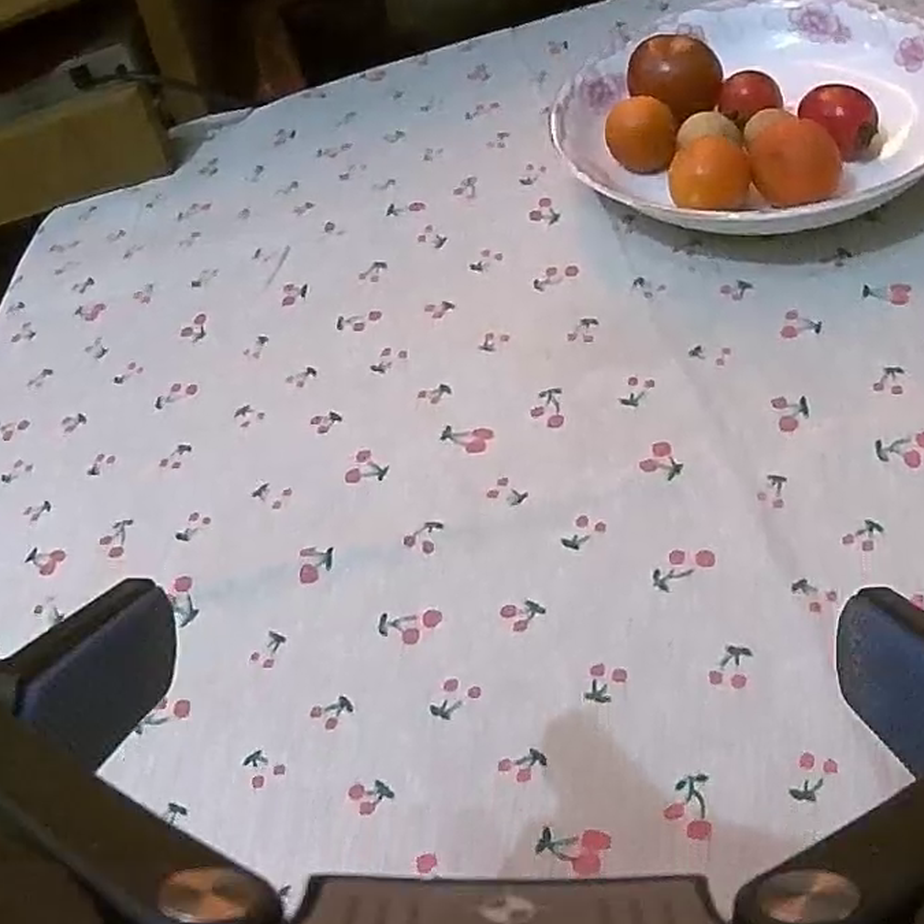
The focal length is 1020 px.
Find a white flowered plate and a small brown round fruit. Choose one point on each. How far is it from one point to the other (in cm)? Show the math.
White flowered plate: at (805, 39), depth ≈ 45.5 cm
Small brown round fruit: at (675, 70), depth ≈ 41.5 cm
Offset across the image ≈ 7.7 cm
Depth offset = 45.5 - 41.5 = 4.0 cm
Distance = √(offset across the image² + depth offset²) = √(7.7² + 4.0²) = 8.7 cm
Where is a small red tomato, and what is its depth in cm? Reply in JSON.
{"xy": [850, 119], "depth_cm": 38.3}
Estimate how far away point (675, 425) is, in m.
0.323
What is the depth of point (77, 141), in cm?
52.9
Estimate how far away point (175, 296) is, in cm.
44.6
